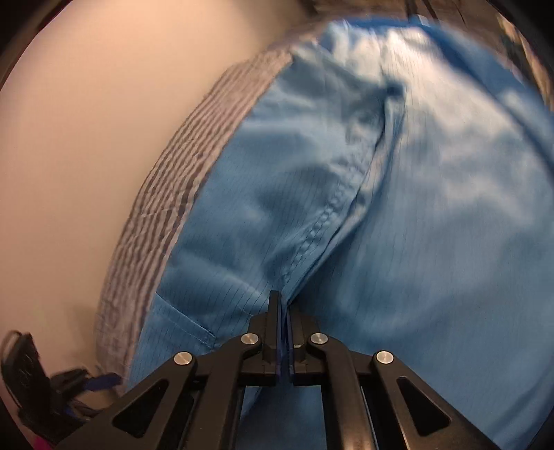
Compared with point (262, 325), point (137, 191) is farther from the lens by 251 millimeters.
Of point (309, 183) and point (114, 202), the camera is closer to point (309, 183).
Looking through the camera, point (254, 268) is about 141 millimeters away.
